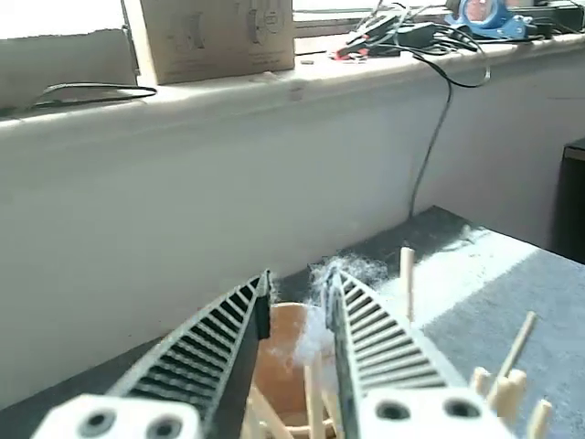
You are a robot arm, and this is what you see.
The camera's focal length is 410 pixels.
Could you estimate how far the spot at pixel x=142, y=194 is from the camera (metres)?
The camera is 0.418 m from the spot at pixel x=142, y=194.
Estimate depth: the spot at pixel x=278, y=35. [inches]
19.5 in or so.
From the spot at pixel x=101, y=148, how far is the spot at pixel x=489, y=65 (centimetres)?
Just about 62.7 cm.
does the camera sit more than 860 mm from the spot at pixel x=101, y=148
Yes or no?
No
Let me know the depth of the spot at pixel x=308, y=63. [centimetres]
It's roughly 57.7 cm from the lens.
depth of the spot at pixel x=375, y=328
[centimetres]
I'd estimate 10.2 cm.
